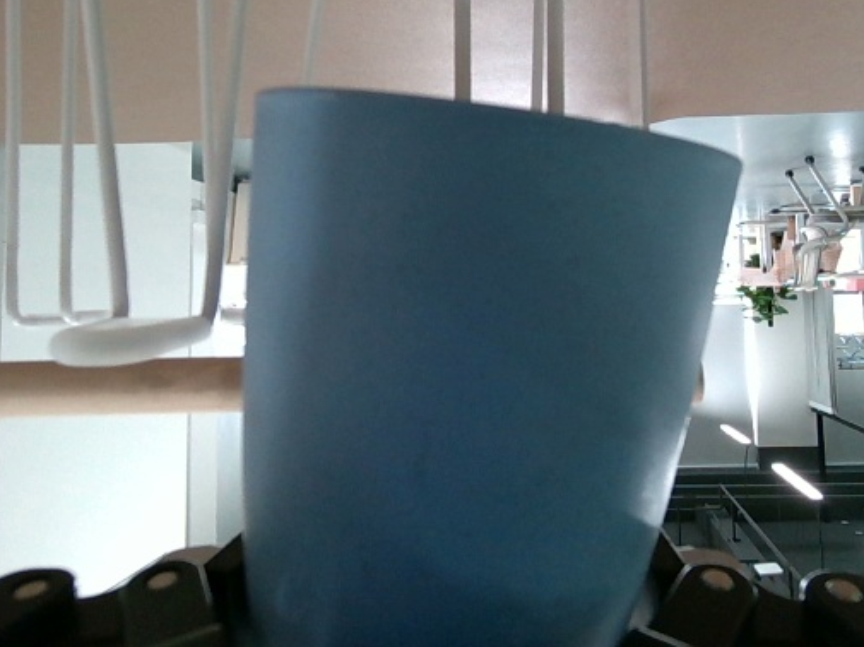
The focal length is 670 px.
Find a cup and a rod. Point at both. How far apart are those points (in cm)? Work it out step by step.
Cup: at (467, 373), depth ≈ 8.0 cm
Rod: at (89, 387), depth ≈ 15.4 cm
Offset in the image plane ≈ 9.4 cm
Depth offset = 15.4 − 8.0 = 7.4 cm
Total distance = √(offset in the image plane² + depth offset²) = √(9.4² + 7.4²) = 12.0 cm
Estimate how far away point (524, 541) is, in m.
0.09
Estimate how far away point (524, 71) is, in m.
0.43
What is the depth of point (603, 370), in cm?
8.4
